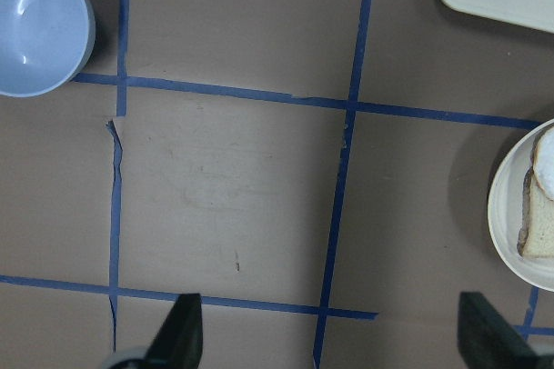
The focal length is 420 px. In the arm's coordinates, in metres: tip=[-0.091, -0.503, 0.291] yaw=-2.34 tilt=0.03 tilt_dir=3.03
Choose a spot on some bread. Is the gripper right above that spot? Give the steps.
Bread: pixel (550, 233)
Going straight down, the gripper lands at: (302, 168)
Error right in the picture: about 0.266 m
Error up in the picture: about -0.074 m
Picture right, in the arm's axes = (cos(yaw), sin(yaw)) = (cos(-2.34), sin(-2.34)) = (-0.696, -0.718)
Picture up, in the arm's axes = (-sin(yaw), cos(yaw)) = (0.718, -0.696)
Move = error right * picture right + error up * picture up = 0.266 * (-0.696, -0.718) + (-0.074) * (0.718, -0.696) = (-0.238, -0.139) m
New position = tip + move = (-0.091, -0.503) + (-0.238, -0.139) = (-0.329, -0.642) m
Distance to move = sqrt((-0.238)^2 + (-0.139)^2) = 0.276 m
Lined up (within 0.02 m)? 0.276 >= 0.02, so no
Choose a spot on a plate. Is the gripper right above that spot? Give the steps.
Plate: pixel (550, 274)
Going straight down, the gripper lands at: (302, 168)
Error right in the picture: about 0.272 m
Error up in the picture: about -0.123 m
Picture right, in the arm's axes = (cos(yaw), sin(yaw)) = (cos(-2.34), sin(-2.34)) = (-0.696, -0.718)
Picture up, in the arm's axes = (-sin(yaw), cos(yaw)) = (0.718, -0.696)
Move = error right * picture right + error up * picture up = 0.272 * (-0.696, -0.718) + (-0.123) * (0.718, -0.696) = (-0.278, -0.110) m
New position = tip + move = (-0.091, -0.503) + (-0.278, -0.110) = (-0.369, -0.613) m
Distance to move = sqrt((-0.278)^2 + (-0.110)^2) = 0.299 m
Lined up (within 0.02 m)? 0.299 >= 0.02, so no
